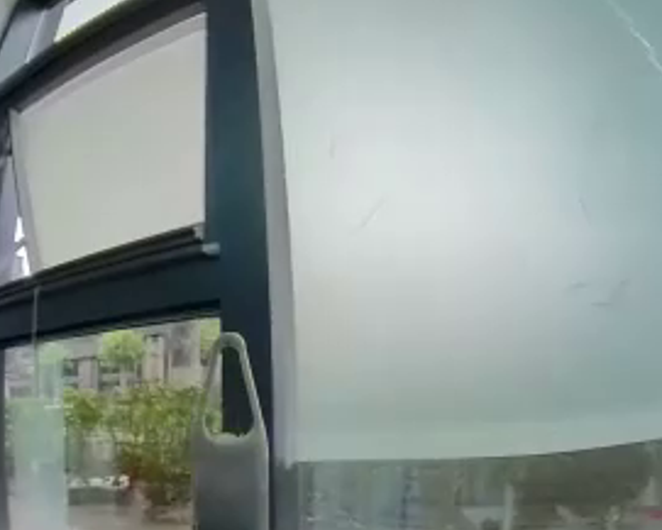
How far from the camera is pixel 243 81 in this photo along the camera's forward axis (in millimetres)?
671

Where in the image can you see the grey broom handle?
(225, 470)

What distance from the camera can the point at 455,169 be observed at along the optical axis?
2.180 feet

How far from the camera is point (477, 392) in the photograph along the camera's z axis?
0.545 metres

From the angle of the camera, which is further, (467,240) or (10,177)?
(10,177)

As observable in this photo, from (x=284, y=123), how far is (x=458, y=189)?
345 mm

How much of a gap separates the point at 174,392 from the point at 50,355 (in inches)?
15.16

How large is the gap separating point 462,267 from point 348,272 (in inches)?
7.23

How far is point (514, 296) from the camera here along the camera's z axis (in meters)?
0.585

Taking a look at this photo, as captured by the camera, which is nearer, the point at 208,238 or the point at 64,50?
the point at 208,238

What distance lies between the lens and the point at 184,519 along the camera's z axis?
20.95 inches

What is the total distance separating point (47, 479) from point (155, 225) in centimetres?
67.1

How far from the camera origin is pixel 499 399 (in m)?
0.538

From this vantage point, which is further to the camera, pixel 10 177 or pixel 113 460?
pixel 10 177

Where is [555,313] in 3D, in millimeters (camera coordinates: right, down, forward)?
(356, 60, 569)

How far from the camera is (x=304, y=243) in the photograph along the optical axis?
654 millimetres

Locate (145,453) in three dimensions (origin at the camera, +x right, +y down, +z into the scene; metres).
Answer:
(-0.356, 0.361, 0.587)

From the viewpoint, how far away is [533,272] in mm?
593
